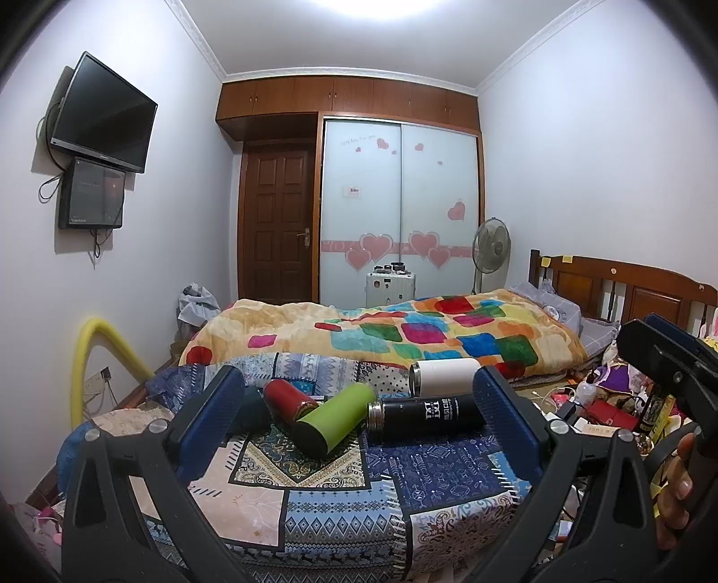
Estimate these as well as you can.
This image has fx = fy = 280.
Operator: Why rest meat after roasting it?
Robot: Resting helps the meat keep its juices when it is cut.
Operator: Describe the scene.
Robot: This is a bedroom with a colorful bedspread, a wooden headboard and a sliding-door wardrobe decorated with hearts. In front, several bottles or tumblers lie on a patterned cloth between the jaws of a gripper. A screen hangs on the left wall, and assorted items clutter the right side.
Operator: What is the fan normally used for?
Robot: It is used to move air and keep people cool.
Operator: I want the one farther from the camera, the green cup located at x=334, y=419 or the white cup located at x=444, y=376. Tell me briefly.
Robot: The white cup is the farther one.
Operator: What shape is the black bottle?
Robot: A long cylinder
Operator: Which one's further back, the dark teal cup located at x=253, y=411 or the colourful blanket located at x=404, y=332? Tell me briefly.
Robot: Probably the colourful blanket.
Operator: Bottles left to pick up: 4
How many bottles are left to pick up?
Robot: There are 4 bottles left to pick up.
